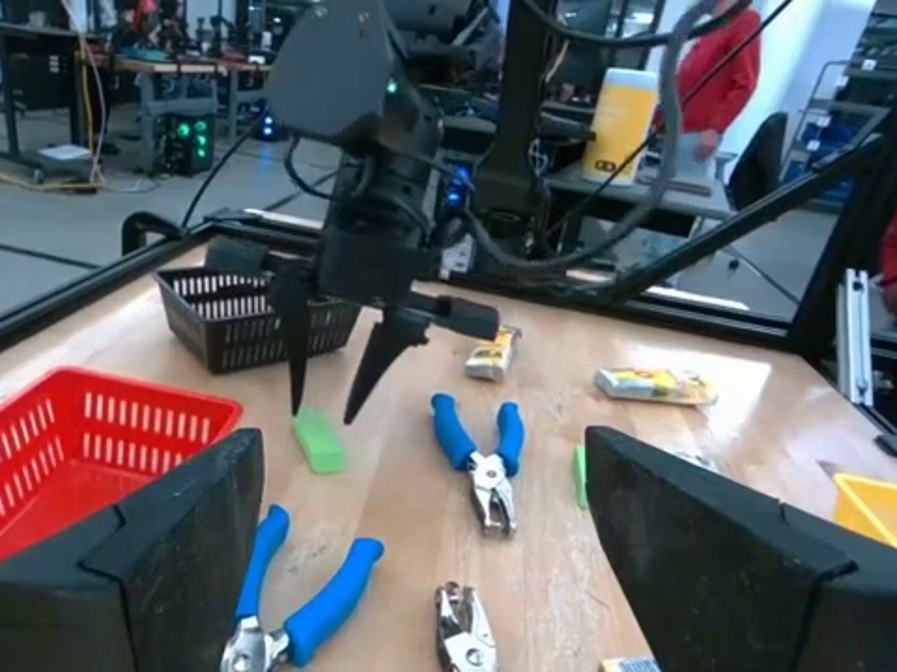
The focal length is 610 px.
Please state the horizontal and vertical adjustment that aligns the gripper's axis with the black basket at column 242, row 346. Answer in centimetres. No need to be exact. left 10 cm; down 10 cm
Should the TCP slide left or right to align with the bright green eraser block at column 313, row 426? left
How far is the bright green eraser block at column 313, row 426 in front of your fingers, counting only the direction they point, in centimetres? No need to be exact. 27 cm
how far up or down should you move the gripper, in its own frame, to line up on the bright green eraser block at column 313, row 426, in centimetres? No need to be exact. down 14 cm
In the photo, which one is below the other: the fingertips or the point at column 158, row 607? the point at column 158, row 607
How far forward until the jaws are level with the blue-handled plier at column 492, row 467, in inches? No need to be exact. 9 in
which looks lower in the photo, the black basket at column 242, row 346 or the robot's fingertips the robot's fingertips
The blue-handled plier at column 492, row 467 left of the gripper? nope
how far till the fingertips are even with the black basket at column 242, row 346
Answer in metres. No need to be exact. 0.34 m
